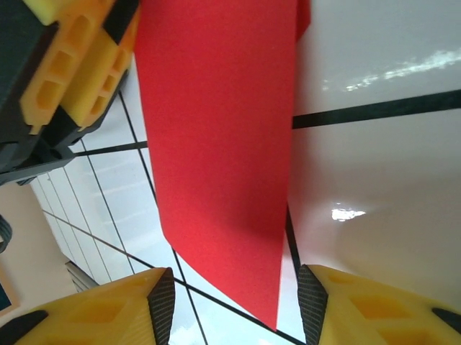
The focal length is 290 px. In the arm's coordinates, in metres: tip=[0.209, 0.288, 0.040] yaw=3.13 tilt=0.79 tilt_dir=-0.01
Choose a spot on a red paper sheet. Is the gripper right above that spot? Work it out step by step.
Red paper sheet: at (215, 60)
Spot straight below the gripper: (281, 244)
Gap right in the image ≈ -0.033 m
Gap up in the image ≈ 0.065 m
Image right, in the arm's axes = (cos(yaw), sin(yaw)) = (cos(3.13), sin(3.13)) = (-1.000, 0.012)
Image up, in the arm's axes = (-sin(yaw), cos(yaw)) = (-0.012, -1.000)
Move = gap right × image right + gap up × image up = -0.033 × (-1.000, 0.012) + 0.065 × (-0.012, -1.000) = (0.032, -0.065) m
New position = tip + move = (0.209, 0.288) + (0.032, -0.065) = (0.241, 0.223) m
Distance to move = √(0.032² + (-0.065)²) = 0.072 m
Lined up (within 0.02 m)? 0.072 ≥ 0.02, so no
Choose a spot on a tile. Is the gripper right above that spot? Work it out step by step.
Tile: at (373, 52)
Spot straight below the gripper: (281, 244)
Gap right in the image ≈ 0.020 m
Gap up in the image ≈ 0.068 m
Image right, in the arm's axes = (cos(yaw), sin(yaw)) = (cos(3.13), sin(3.13)) = (-1.000, 0.012)
Image up, in the arm's axes = (-sin(yaw), cos(yaw)) = (-0.012, -1.000)
Move = gap right × image right + gap up × image up = 0.020 × (-1.000, 0.012) + 0.068 × (-0.012, -1.000) = (-0.021, -0.068) m
New position = tip + move = (0.209, 0.288) + (-0.021, -0.068) = (0.188, 0.220) m
Distance to move = √((-0.021)² + (-0.068)²) = 0.071 m
Lined up (within 0.02 m)? 0.071 ≥ 0.02, so no
